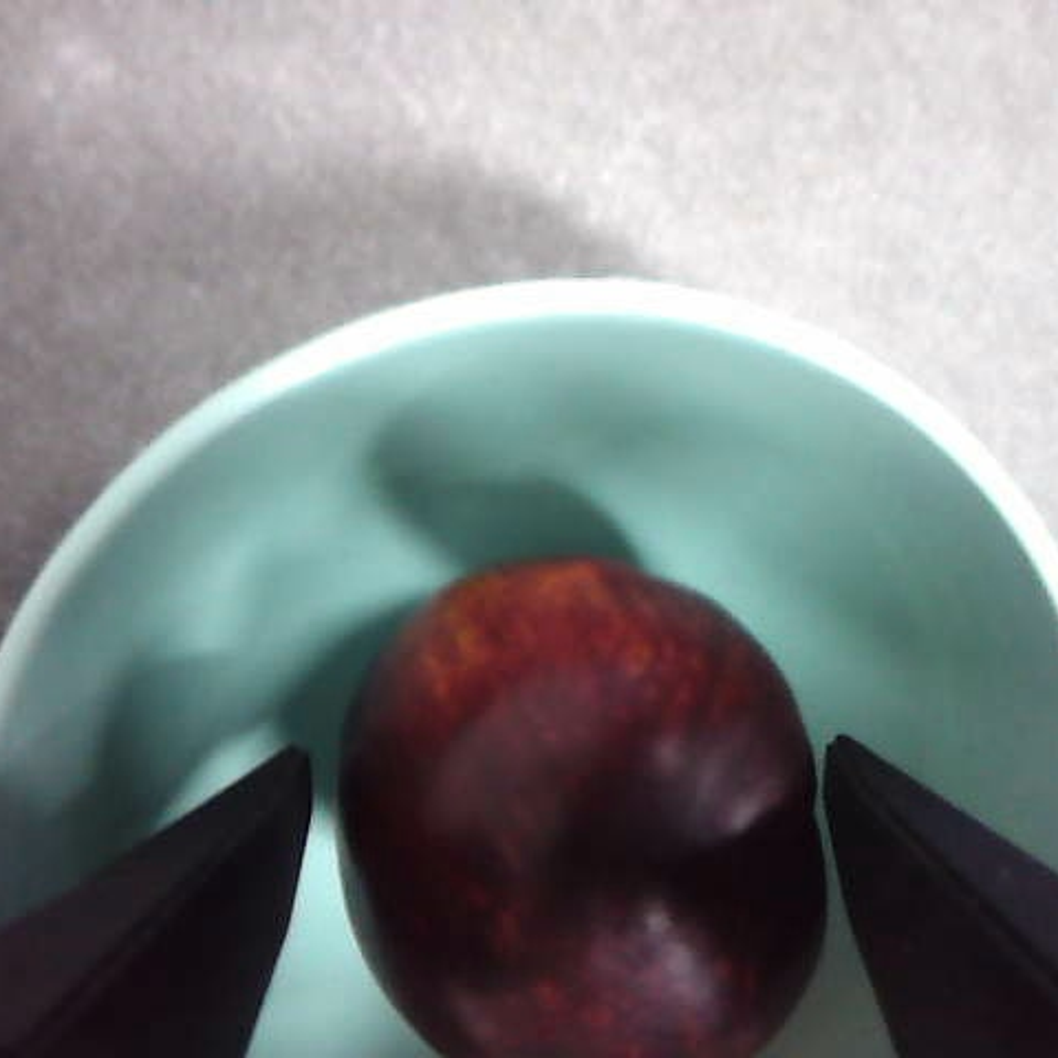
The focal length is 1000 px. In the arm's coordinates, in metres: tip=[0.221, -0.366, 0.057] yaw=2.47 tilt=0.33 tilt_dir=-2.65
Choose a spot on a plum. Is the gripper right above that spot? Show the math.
Plum: at (585, 810)
Going straight down, the gripper lands at: (579, 770)
Offset right in the image ≈ -0.003 m
Offset up in the image ≈ 0.004 m
Image right, in the arm's axes = (cos(yaw), sin(yaw)) = (cos(2.47), sin(2.47)) = (-0.783, 0.622)
Image up, in the arm's axes = (-sin(yaw), cos(yaw)) = (-0.622, -0.783)
Move = offset right × image right + offset up × image up = -0.003 × (-0.783, 0.622) + 0.004 × (-0.622, -0.783) = (0.000, -0.005) m
Target = tip + move = (0.221, -0.366) + (0.000, -0.005) = (0.221, -0.371) m
Length of the move = √(0.000² + (-0.005)²) = 0.005 m
Lined up (within 0.02 m)? 0.005 < 0.02, so yes
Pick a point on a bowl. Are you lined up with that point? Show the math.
Bowl: at (181, 574)
Going straight down, the gripper lands at: (579, 770)
Offset right in the image ≈ -0.045 m
Offset up in the image ≈ 0.027 m
Image right, in the arm's axes = (cos(yaw), sin(yaw)) = (cos(2.47), sin(2.47)) = (-0.783, 0.622)
Image up, in the arm's axes = (-sin(yaw), cos(yaw)) = (-0.622, -0.783)
Move = offset right × image right + offset up × image up = -0.045 × (-0.783, 0.622) + 0.027 × (-0.622, -0.783) = (0.018, -0.049) m
Target = tip + move = (0.221, -0.366) + (0.018, -0.049) = (0.239, -0.415) m
Length of the move = √(0.018² + (-0.049)²) = 0.052 m
Lined up (within 0.02 m)? 0.052 ≥ 0.02, so no
